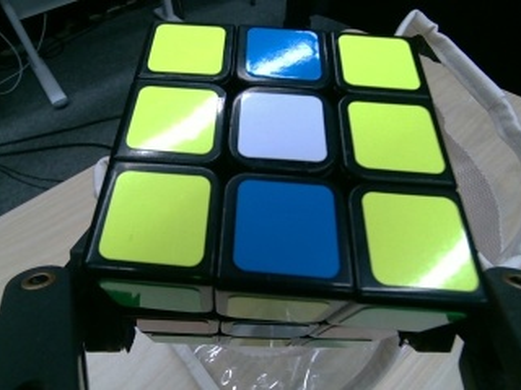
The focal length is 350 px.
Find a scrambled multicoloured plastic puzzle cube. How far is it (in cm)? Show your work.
Position in the image: (280, 236)
Edge pixels: (106, 179), (457, 194)
Size in the image = sqrt((457 - 106)^2 + (194 - 179)^2) = 351 px
Real size: about 7.0 cm
Depth = focal length * real size / size in the image = 350 * 7.0 / 351 = 7.0 cm
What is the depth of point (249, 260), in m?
0.063
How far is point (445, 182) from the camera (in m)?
0.071
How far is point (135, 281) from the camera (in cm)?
6.3
